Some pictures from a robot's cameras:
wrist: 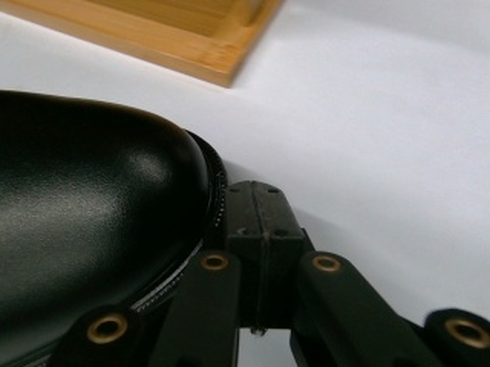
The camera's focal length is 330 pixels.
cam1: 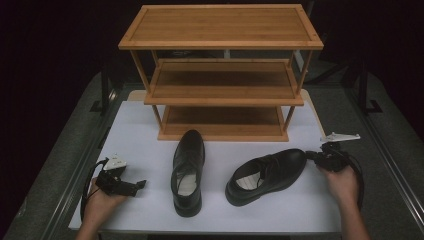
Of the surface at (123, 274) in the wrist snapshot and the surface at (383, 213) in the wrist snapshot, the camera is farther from the surface at (383, 213) in the wrist snapshot.
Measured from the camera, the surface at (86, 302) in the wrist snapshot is 3.0 inches away.
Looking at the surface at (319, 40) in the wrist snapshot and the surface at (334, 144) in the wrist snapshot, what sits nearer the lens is the surface at (334, 144) in the wrist snapshot.
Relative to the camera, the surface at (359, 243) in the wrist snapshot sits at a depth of 5.2 inches.
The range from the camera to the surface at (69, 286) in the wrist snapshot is 3.0 inches.
